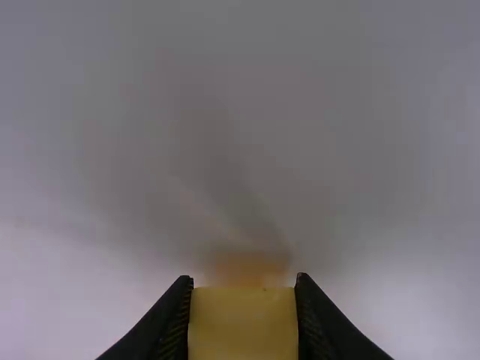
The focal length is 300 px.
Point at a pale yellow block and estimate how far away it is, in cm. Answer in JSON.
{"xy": [237, 322], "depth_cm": 8.4}
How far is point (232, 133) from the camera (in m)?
0.072
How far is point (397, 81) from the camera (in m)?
0.060
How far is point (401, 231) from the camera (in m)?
0.089
